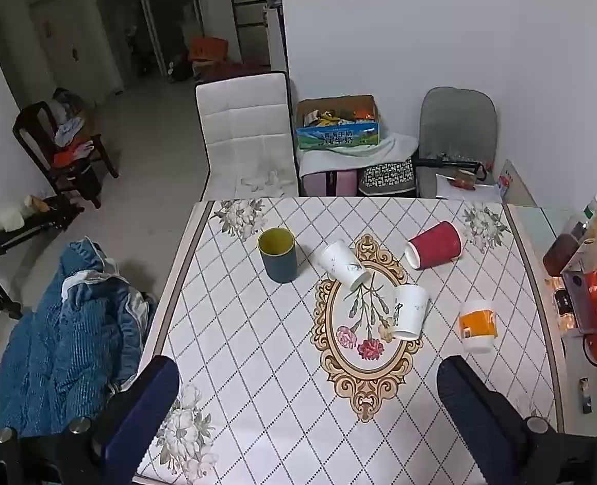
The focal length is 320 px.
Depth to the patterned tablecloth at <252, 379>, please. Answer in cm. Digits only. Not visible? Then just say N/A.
52.4
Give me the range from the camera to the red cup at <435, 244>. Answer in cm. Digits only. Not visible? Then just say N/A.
61.2
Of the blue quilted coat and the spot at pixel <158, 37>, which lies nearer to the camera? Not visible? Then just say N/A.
blue quilted coat
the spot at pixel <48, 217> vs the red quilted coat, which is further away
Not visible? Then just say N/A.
N/A
